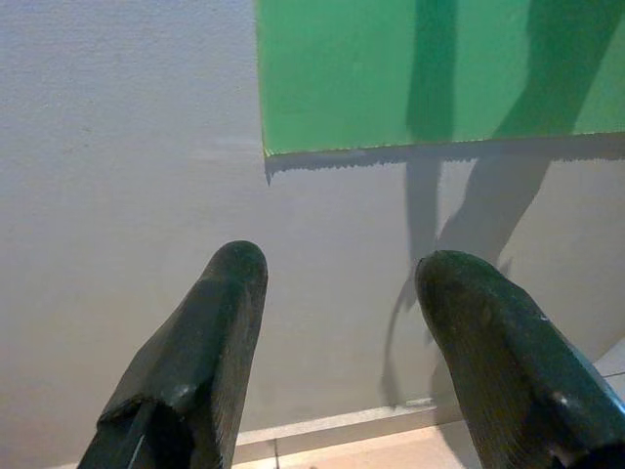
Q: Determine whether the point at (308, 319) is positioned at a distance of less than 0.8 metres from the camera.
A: Yep.
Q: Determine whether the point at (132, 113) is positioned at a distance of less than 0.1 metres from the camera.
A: Nope.
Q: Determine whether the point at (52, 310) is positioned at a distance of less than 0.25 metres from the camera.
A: Nope.
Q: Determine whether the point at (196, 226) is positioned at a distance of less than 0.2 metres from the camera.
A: Nope.
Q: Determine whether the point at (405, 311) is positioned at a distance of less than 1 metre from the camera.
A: Yep.
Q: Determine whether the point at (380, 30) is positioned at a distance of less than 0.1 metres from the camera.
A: Nope.
